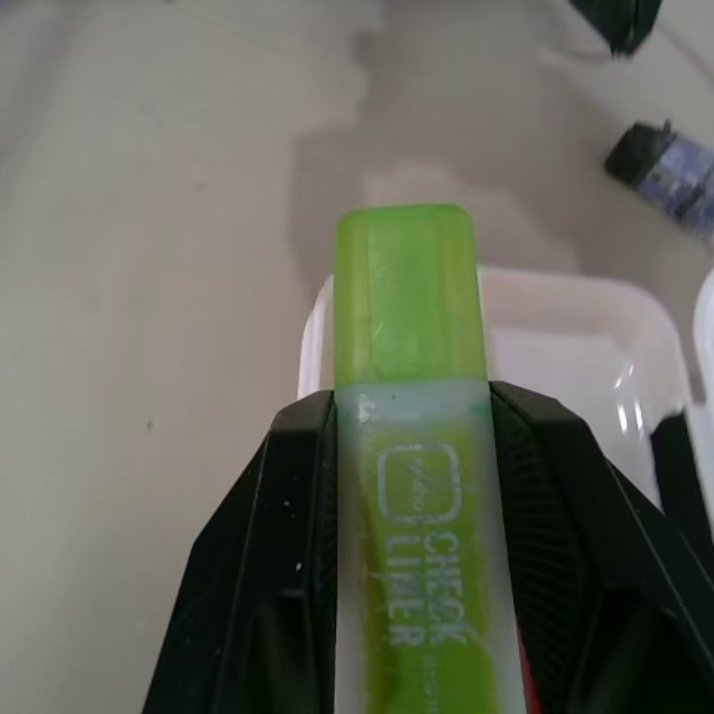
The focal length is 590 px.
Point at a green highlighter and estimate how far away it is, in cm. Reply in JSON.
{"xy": [426, 640], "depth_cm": 7.5}
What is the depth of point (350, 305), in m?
0.099
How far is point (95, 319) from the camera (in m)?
0.160
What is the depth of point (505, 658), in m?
0.075
